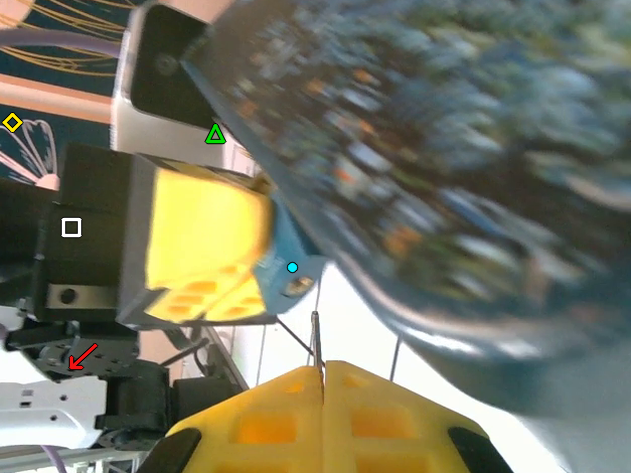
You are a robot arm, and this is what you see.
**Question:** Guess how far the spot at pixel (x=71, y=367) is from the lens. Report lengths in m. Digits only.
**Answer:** 0.256

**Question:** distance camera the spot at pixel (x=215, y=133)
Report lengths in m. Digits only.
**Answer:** 0.183

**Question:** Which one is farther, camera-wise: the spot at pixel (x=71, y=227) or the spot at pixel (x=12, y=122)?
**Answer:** spot at pixel (x=12, y=122)

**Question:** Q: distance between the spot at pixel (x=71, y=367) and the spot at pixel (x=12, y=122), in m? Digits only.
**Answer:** 0.519

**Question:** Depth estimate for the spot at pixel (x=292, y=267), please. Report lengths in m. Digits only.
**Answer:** 0.099

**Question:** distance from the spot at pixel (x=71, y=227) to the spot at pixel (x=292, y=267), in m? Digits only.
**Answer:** 0.097

